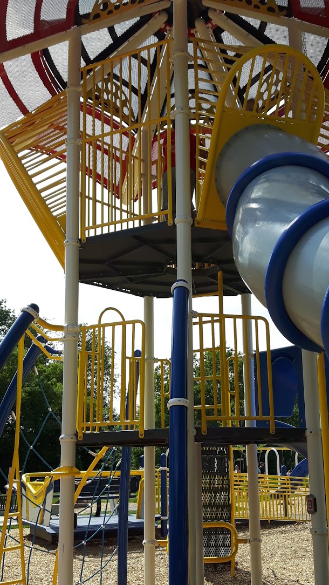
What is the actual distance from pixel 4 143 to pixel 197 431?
12.6 ft

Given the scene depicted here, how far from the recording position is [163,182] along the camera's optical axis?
7229 mm

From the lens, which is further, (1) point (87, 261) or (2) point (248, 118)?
(1) point (87, 261)

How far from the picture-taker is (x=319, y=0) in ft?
21.3

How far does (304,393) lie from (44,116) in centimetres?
415

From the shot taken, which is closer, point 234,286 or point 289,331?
point 289,331

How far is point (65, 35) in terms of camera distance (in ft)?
21.8

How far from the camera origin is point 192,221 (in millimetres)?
5875

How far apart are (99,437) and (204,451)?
6.42m

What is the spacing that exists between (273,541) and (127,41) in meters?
10.2

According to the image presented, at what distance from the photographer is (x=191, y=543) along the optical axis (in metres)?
5.43

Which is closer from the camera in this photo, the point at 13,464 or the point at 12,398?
the point at 13,464

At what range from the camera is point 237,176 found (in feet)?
17.0

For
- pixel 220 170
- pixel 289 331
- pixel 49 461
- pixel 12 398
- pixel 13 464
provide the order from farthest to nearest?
pixel 49 461 > pixel 12 398 > pixel 13 464 > pixel 220 170 > pixel 289 331

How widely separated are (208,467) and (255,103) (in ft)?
24.5

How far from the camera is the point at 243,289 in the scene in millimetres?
8132

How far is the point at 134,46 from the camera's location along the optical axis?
7.35 meters

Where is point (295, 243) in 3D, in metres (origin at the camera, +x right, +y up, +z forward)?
(0.54, 0.20, 2.70)

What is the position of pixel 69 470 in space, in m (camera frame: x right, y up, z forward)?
(-0.88, -1.64, 6.01)

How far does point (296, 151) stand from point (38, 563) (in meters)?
9.53

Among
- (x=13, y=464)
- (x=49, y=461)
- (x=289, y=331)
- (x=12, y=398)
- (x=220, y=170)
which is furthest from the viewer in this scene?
(x=49, y=461)

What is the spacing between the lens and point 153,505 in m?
8.19

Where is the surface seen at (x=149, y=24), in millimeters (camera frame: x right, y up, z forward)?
(-157, 2912, 7274)
